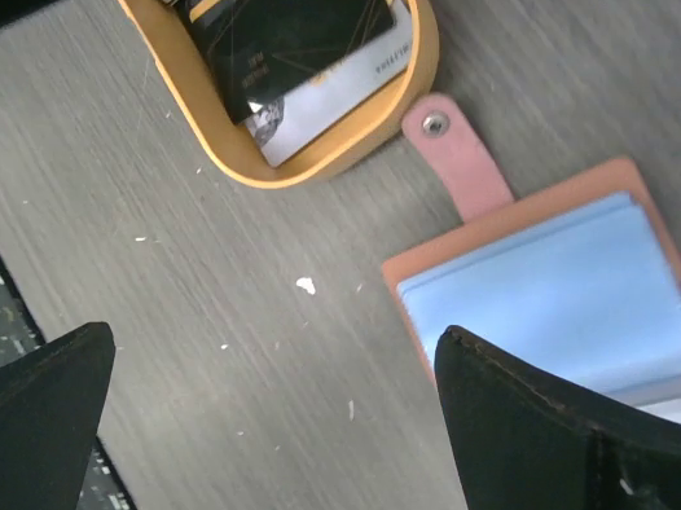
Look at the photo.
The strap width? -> about 2.0 centimeters
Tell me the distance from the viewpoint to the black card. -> about 23.5 centimeters
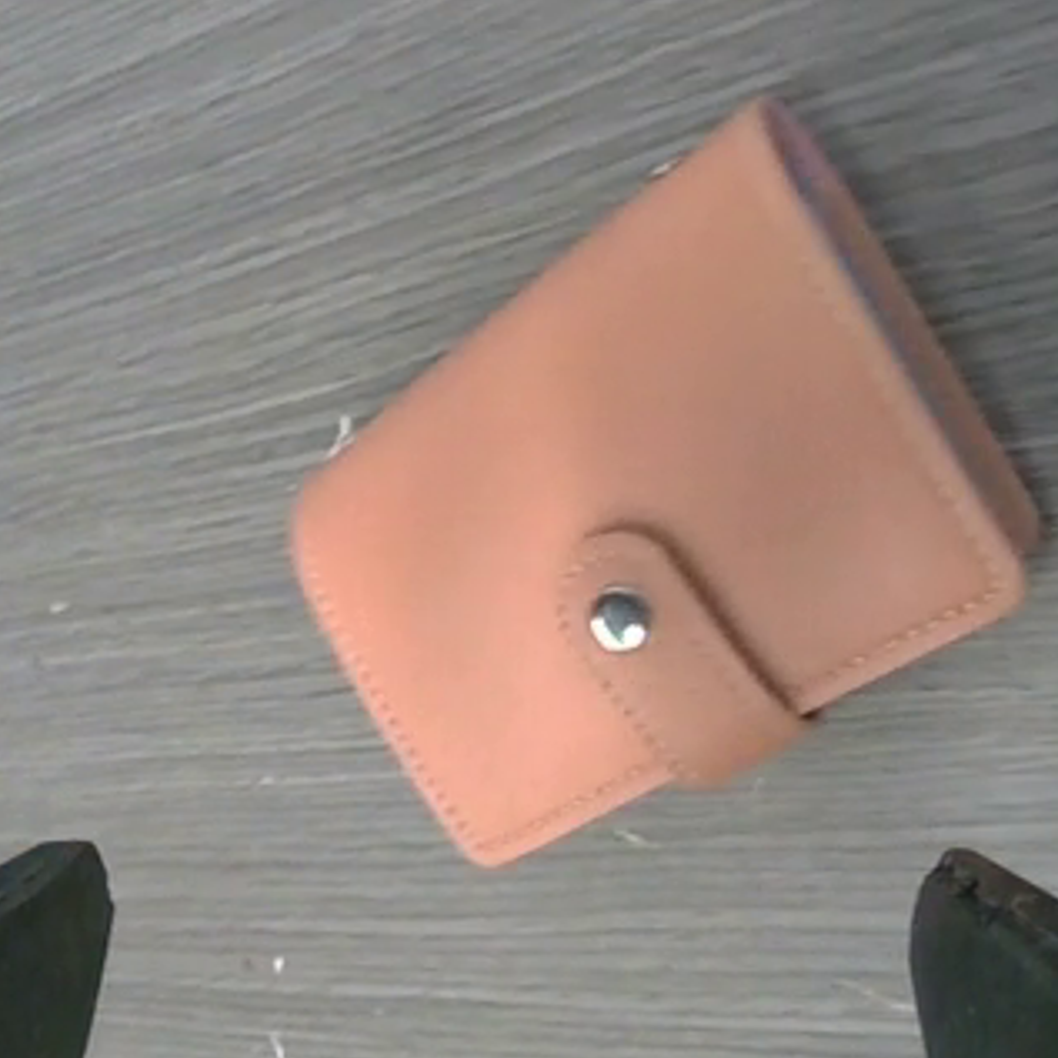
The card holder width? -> about 10.6 centimeters
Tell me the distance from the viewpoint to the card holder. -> about 20.9 centimeters
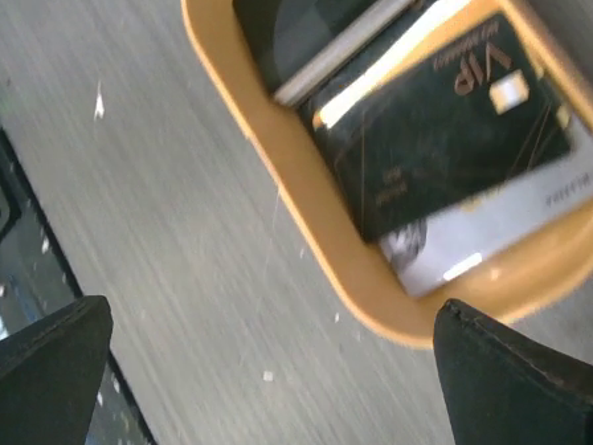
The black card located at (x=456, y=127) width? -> about 5.1 centimeters
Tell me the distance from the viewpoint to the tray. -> about 19.6 centimeters
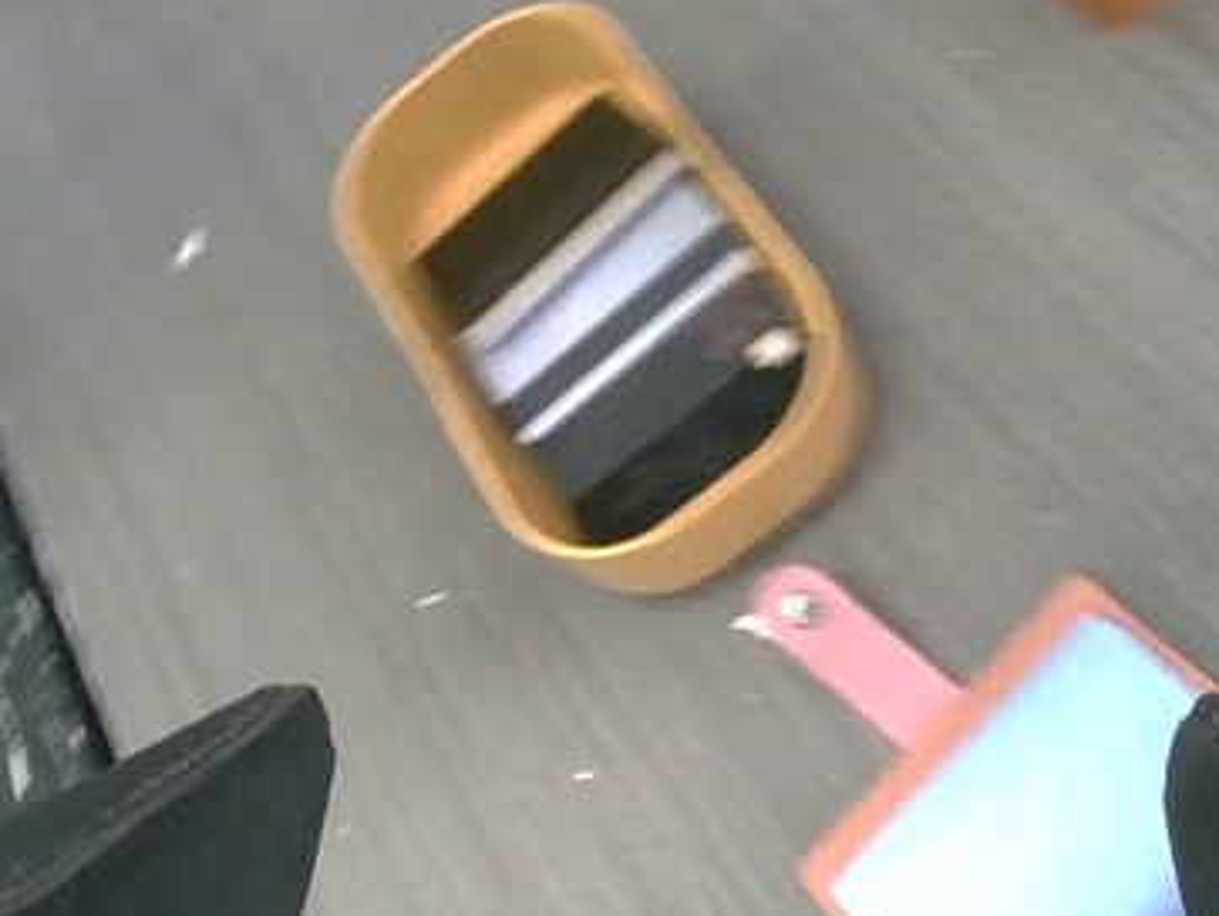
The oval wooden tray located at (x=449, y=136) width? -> about 11.1 centimeters
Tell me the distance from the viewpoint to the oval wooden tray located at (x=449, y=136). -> about 46.6 centimeters
